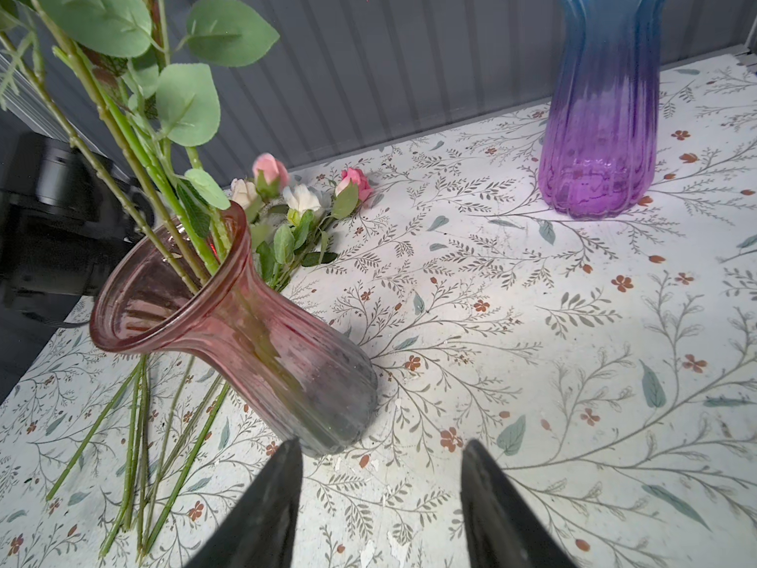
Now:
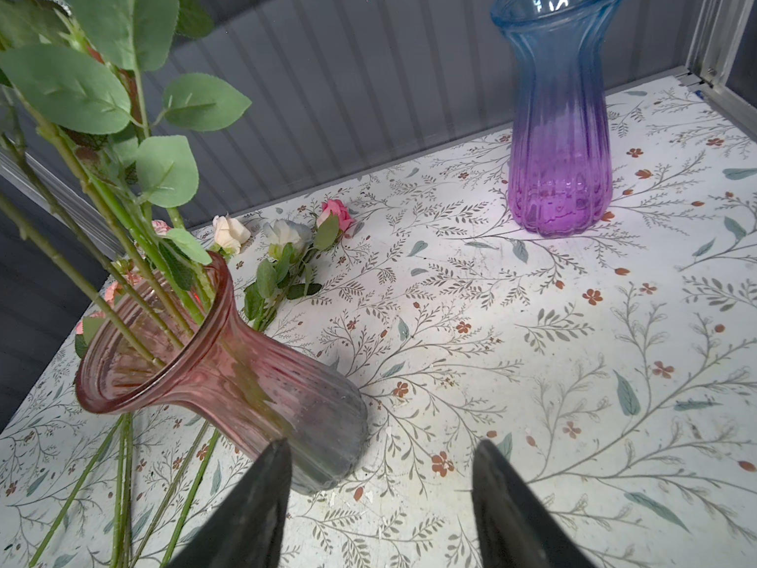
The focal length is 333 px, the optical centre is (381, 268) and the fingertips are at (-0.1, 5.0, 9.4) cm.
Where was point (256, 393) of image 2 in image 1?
[268, 349]
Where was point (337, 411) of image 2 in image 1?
[347, 377]
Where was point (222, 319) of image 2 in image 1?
[238, 268]
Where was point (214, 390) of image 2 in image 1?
[226, 341]
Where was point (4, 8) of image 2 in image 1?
out of view
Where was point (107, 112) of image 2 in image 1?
[127, 32]
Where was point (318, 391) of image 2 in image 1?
[330, 355]
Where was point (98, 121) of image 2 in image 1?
[117, 42]
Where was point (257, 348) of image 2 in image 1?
[271, 304]
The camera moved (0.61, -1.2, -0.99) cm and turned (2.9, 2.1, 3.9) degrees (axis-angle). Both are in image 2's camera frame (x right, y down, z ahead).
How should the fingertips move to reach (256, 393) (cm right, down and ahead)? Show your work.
In image 1: (268, 349)
Lens distortion: small, but non-square pixels can throw off triangulation
Depth ≈ 21.6 cm
Right of the camera ≈ -8.1 cm
Down from the camera ≈ 7.6 cm
From the fingertips = (right, down, depth) - fingertips = (-8.1, 7.6, 21.6) - (-0.1, 5.0, 9.4) = (-8.0, 2.6, 12.2) cm
If I closed now, would that point be between the fingertips? no
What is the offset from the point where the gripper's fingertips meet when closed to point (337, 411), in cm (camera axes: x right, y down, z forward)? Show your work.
In image 1: (347, 377)
Lens distortion: small, but non-square pixels can throw off triangulation
Depth ≈ 27.9 cm
Right of the camera ≈ -3.7 cm
Down from the camera ≈ 11.2 cm
From the fingertips = (right, down, depth) - fingertips = (-3.7, 11.2, 27.9) - (-0.1, 5.0, 9.4) = (-3.6, 6.2, 18.5) cm
If I closed now, would that point be between the fingertips? no
